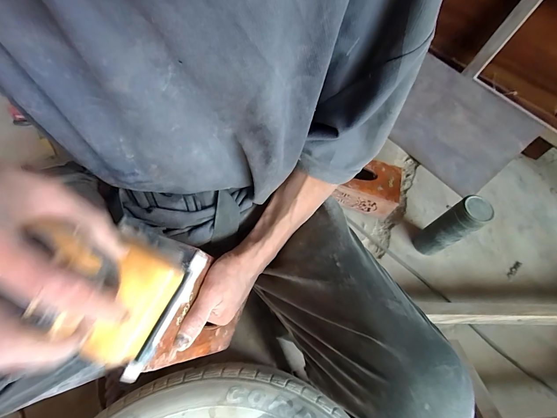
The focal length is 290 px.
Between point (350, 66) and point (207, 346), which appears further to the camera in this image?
point (207, 346)

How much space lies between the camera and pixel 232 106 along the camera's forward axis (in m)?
0.245

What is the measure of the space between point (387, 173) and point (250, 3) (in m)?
0.665

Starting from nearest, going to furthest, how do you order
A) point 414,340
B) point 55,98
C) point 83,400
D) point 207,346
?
point 55,98, point 414,340, point 207,346, point 83,400

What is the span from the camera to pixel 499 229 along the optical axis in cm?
81.3

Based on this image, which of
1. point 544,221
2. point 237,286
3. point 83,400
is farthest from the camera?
point 544,221

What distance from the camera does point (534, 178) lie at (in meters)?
0.946

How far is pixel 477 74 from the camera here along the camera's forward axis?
885 mm

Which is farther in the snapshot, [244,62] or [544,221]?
[544,221]

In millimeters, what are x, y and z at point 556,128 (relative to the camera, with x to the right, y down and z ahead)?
(855, -247, 876)

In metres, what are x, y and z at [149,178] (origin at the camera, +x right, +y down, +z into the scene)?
(-0.137, -0.032, 0.303)

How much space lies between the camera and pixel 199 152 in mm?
276

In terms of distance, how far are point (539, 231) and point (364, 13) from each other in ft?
3.203

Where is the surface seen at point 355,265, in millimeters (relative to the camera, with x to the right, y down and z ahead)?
(81, 59, 301)

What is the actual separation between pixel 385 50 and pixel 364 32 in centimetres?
2.4

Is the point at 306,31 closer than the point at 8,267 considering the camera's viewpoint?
No

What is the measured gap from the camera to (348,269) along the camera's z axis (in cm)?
29.7

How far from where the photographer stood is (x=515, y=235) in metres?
0.813

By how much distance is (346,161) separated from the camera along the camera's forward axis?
0.333m

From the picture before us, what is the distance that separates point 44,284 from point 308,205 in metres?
0.254

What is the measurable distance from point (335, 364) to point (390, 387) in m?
0.054

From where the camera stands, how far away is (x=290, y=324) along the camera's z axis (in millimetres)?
329

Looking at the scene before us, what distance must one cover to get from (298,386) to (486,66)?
105.9 cm
